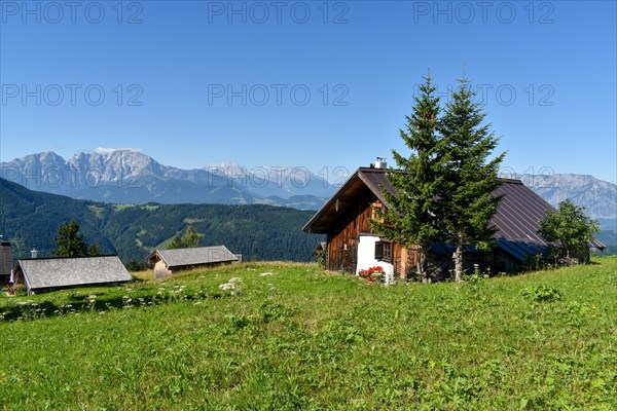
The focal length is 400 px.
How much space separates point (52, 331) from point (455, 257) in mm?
17489

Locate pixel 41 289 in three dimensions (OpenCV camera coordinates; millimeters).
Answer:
(-34653, 10883, 51438)

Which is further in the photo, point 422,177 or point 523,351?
point 422,177

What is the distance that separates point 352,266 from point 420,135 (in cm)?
1290

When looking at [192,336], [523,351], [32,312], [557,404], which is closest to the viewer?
[557,404]

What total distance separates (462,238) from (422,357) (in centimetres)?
1349

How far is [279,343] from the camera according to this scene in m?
8.35

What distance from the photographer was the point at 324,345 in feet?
26.6

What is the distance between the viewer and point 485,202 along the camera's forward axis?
18109 millimetres

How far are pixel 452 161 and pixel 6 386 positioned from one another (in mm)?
18255

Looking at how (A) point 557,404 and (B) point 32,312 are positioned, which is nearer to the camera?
(A) point 557,404

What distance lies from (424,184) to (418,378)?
44.0 ft

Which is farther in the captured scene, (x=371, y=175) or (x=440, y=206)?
(x=371, y=175)

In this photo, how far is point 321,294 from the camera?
15562mm

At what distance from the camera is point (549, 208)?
1174 inches

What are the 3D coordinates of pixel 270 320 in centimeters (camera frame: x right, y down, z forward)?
(-99, 303, 1045)

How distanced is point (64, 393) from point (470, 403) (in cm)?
666

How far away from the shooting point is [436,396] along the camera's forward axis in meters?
5.83

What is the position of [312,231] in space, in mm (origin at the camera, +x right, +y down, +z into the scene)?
(301, 2191, 33094)

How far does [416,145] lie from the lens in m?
19.4

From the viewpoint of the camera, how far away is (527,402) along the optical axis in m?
5.33

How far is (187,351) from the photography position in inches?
323

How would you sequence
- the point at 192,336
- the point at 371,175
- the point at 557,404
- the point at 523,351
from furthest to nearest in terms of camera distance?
the point at 371,175, the point at 192,336, the point at 523,351, the point at 557,404
